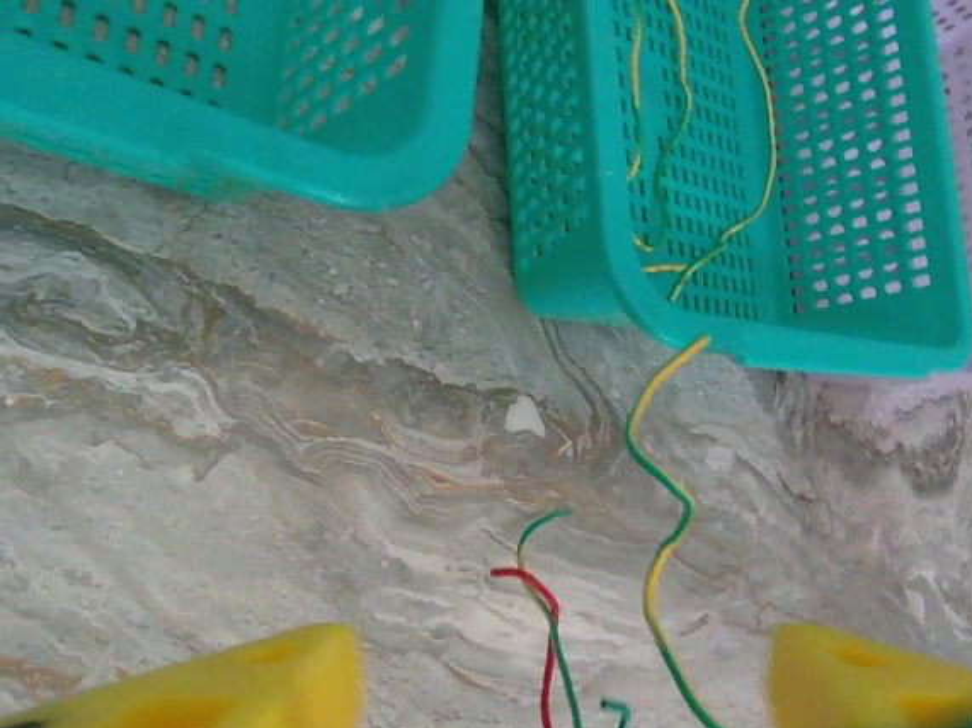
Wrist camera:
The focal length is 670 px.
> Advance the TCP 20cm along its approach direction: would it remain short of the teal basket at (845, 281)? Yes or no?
yes
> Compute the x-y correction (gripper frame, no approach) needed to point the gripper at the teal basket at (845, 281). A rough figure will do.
right: 17cm, down: 3cm
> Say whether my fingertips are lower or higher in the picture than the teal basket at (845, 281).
lower
